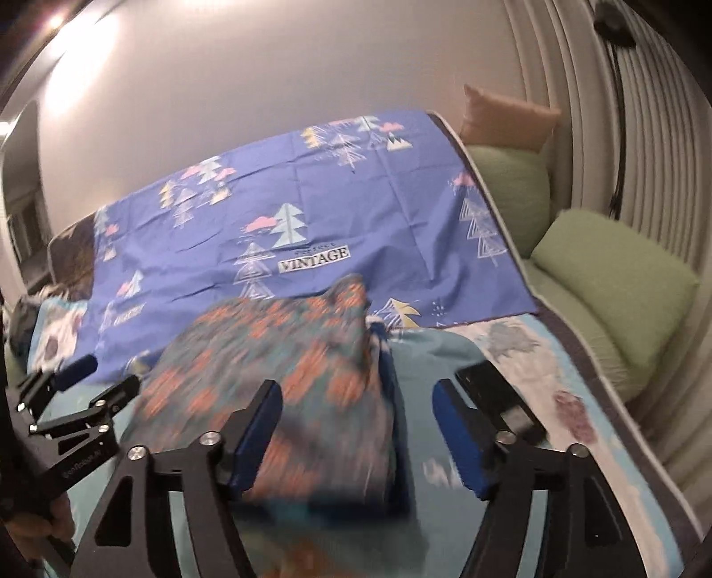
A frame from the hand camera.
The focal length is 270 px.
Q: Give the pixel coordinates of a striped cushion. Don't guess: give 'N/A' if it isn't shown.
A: N/A
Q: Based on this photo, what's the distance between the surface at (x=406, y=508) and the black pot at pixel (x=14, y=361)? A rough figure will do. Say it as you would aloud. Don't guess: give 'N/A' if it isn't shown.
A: N/A
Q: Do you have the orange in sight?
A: no
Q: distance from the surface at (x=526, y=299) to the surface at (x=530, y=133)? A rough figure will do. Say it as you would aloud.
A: sixty-seven centimetres
